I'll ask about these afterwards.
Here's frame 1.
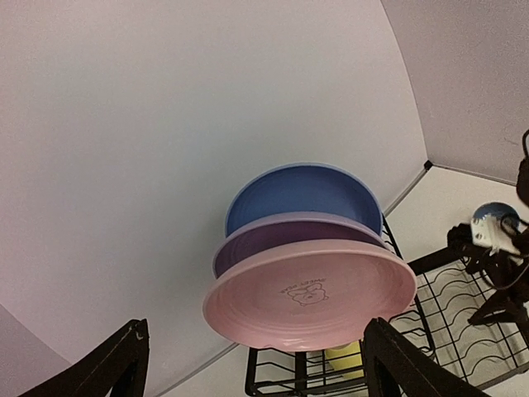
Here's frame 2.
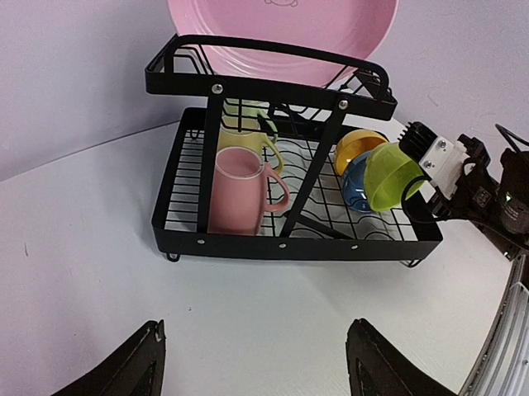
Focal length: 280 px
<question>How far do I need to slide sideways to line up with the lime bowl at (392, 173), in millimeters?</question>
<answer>169 millimetres right</answer>
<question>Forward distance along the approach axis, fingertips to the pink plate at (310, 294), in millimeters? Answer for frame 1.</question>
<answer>123 millimetres</answer>
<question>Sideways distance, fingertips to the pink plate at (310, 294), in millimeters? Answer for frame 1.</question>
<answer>51 millimetres right</answer>
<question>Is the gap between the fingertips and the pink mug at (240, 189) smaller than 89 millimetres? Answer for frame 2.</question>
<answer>nope</answer>
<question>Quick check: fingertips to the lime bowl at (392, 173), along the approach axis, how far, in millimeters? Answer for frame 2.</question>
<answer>241 millimetres</answer>
